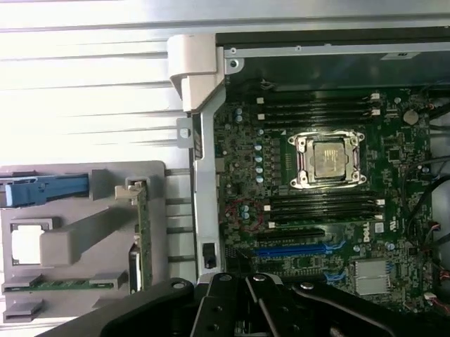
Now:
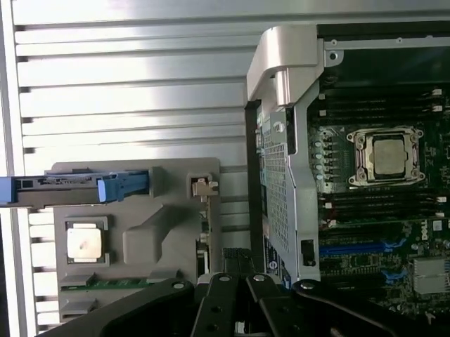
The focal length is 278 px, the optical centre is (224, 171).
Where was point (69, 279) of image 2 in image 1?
[15, 280]
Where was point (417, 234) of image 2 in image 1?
[359, 236]
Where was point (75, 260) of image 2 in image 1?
[20, 262]
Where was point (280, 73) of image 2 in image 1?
[183, 80]
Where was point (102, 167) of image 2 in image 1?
[48, 170]
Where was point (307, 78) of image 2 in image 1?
[208, 86]
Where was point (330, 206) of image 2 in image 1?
[268, 209]
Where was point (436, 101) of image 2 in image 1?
[377, 105]
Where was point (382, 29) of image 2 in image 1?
[280, 37]
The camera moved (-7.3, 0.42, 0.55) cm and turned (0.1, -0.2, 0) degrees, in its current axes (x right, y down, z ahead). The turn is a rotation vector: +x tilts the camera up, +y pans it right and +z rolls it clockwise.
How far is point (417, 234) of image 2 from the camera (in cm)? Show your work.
Same point in image 1: (359, 236)
Lens distortion: small
Corrected for the turn = (359, 236) rotated by (-0.1, 0.2, 0) degrees = (360, 237)
Parallax in x = 360 - 417 = -57 px
Pixels from centre = 360 - 224 = 136 px
Depth = (focal length * move right - pixels from centre * move ahead) / parallax = (278 * (-7.3) - 136 * 0.55) / (-57) = (-2029.4 - 74.8) / (-57) = -2104.2 / (-57) = 36.9 cm
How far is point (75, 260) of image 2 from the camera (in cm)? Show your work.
Same point in image 1: (20, 262)
Lens distortion: small
Corrected for the turn = (20, 262) rotated by (-0.1, 0.2, 0) degrees = (21, 262)
Parallax in x = 21 - 75 = -54 px
Pixels from centre = 21 - 224 = -203 px
Depth = (focal length * move right - pixels from centre * move ahead) / parallax = (278 * (-7.3) - (-203) * 0.55) / (-54) = (-2029.4 - (-111.65)) / (-54) = -1917.75 / (-54) = 35.5 cm
